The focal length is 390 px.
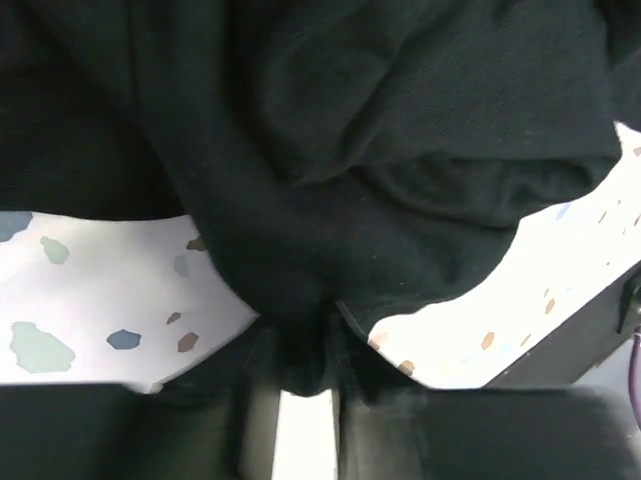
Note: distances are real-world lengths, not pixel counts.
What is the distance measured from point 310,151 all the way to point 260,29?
0.031 m

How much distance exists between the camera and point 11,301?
4.01 inches

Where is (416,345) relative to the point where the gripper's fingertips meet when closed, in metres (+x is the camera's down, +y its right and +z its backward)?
(0.032, 0.057, -0.066)

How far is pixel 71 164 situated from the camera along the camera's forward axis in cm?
9.2

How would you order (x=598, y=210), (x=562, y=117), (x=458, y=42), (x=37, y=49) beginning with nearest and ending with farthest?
(x=37, y=49) → (x=458, y=42) → (x=562, y=117) → (x=598, y=210)

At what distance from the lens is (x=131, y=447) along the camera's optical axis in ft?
0.108

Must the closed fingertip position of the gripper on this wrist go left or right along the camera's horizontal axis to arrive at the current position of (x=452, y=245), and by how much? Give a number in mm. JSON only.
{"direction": "right", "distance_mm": 57}

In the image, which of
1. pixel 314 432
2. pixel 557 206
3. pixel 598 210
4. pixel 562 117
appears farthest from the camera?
pixel 598 210

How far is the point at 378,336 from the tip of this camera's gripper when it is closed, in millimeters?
60

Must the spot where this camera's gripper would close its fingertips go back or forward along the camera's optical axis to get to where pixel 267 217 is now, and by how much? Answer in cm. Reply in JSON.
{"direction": "back", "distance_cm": 3.4}

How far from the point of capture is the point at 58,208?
0.094 meters

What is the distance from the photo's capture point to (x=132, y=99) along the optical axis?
0.090 meters

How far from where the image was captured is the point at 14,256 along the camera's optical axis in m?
0.098

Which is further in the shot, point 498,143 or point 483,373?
point 483,373

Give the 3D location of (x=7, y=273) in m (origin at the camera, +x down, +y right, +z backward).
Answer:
(0.008, -0.082, -0.098)

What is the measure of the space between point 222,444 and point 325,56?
0.284 feet

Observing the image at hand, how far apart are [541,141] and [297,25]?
0.297 feet

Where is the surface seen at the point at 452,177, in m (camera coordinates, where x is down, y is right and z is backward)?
(-0.023, 0.043, -0.135)

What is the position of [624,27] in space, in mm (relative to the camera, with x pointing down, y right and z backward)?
(-80, 110, -144)

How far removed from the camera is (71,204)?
3.76 inches

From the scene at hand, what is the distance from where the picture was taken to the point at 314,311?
0.435 feet

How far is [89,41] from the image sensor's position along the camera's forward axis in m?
0.082

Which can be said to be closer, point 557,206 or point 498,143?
point 498,143

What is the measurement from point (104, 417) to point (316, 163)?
85 mm

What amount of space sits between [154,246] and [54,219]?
26 millimetres

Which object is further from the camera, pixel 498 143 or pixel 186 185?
pixel 498 143
